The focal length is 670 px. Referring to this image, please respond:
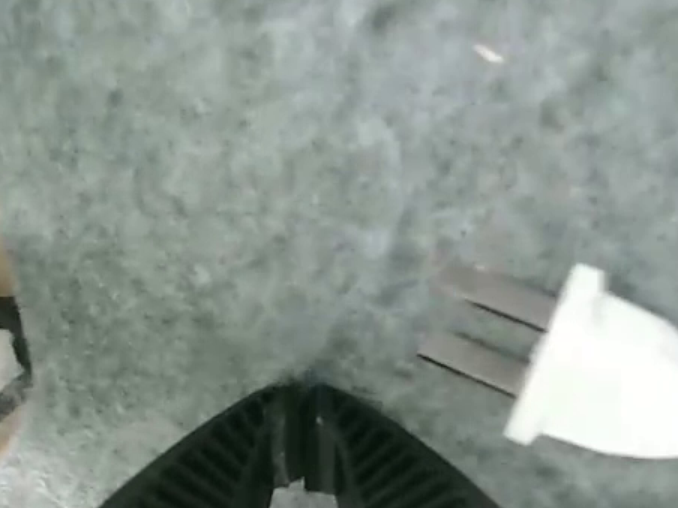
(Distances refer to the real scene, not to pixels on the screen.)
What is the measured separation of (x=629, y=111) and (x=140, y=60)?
8.2cm

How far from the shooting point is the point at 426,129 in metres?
0.10

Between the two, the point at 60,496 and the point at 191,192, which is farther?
the point at 60,496

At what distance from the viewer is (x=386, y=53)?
0.340ft

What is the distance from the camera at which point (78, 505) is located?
0.583 ft

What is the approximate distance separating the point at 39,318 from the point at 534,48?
12.2cm

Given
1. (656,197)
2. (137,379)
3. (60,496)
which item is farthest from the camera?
(60,496)

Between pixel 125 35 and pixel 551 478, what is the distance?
0.11 metres

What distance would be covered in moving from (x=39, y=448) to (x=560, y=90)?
15.3 cm

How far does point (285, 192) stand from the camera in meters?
0.12

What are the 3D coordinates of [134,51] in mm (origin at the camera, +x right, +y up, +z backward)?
(-36, 36, -121)

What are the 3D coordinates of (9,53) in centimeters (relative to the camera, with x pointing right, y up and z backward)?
(-6.3, 3.9, -13.2)

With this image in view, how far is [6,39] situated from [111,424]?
87 millimetres

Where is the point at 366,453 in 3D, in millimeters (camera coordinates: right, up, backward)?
(4, -31, -105)

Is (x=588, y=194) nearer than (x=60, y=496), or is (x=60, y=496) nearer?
(x=588, y=194)

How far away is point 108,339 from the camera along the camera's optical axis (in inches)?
5.92

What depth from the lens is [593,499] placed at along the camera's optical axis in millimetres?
115

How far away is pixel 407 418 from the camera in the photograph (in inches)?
4.94

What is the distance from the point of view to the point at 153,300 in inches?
5.55

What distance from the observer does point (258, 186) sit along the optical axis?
0.12 meters

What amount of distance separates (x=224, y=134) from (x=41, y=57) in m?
0.04

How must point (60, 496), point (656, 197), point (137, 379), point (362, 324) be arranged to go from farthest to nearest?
point (60, 496)
point (137, 379)
point (362, 324)
point (656, 197)

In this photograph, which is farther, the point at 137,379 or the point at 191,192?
the point at 137,379
